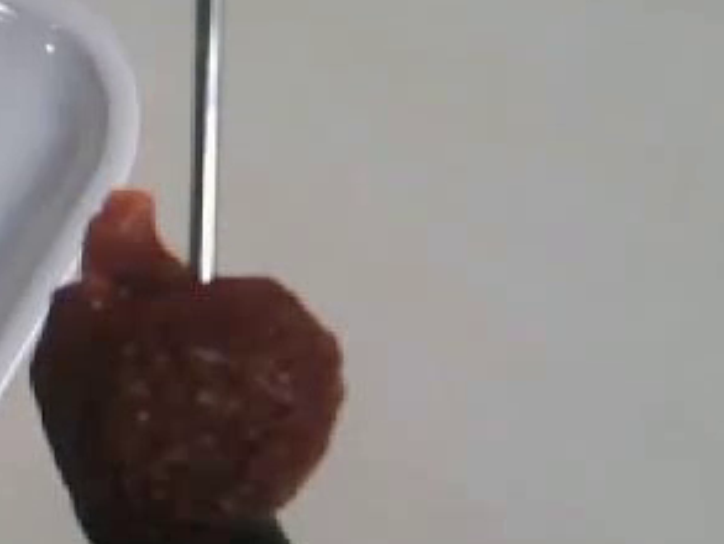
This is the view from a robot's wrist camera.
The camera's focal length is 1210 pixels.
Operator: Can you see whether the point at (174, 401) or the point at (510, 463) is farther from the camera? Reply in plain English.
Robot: Looks like the point at (510, 463).
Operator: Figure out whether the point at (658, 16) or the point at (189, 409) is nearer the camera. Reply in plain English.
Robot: It's the point at (189, 409).
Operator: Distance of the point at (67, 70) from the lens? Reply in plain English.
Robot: The depth is 24.1 cm.
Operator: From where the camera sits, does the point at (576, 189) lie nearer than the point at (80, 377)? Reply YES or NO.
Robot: NO.
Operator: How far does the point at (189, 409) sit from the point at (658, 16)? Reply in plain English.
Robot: I'd say 17.9 cm.
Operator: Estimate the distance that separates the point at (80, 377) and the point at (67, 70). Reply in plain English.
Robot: 15.5 cm
